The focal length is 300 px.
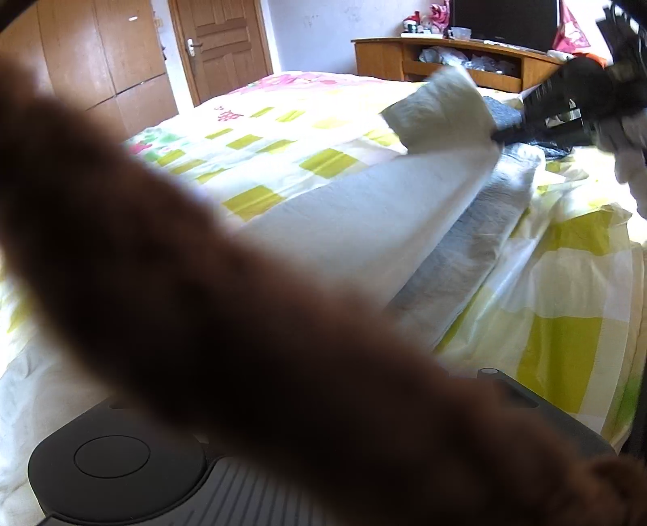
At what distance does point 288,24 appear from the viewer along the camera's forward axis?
215.0 centimetres

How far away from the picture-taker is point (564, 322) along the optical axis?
5.63 inches

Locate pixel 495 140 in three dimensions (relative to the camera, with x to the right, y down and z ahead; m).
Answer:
(0.165, -0.135, 0.236)

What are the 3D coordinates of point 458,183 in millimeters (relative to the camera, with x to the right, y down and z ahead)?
(108, -77, 218)

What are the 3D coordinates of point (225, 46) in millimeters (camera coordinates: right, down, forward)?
(-955, -2240, 2155)

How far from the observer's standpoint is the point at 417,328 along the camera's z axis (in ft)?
0.56

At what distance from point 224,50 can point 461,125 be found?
302.5 centimetres

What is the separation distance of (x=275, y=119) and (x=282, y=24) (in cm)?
280.6

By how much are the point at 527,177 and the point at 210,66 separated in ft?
9.86

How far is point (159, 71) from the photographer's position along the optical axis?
5.153 ft

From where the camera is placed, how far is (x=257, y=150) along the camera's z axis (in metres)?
0.44

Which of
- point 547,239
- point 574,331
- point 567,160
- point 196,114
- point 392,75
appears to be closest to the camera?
point 574,331

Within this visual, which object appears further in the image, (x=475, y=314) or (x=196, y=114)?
(x=196, y=114)

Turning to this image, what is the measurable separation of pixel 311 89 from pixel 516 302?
835mm

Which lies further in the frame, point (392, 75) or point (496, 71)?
point (392, 75)

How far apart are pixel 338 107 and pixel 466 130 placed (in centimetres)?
37.2

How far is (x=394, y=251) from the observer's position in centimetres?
18.5

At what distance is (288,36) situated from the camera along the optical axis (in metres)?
2.25

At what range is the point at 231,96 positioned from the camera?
0.98 metres

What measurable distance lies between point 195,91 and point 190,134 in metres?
2.35

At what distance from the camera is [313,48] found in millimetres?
2153

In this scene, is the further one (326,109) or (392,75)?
(392,75)

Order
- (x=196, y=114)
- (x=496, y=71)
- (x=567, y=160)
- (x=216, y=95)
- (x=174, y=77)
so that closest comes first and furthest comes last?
(x=567, y=160) → (x=196, y=114) → (x=496, y=71) → (x=174, y=77) → (x=216, y=95)
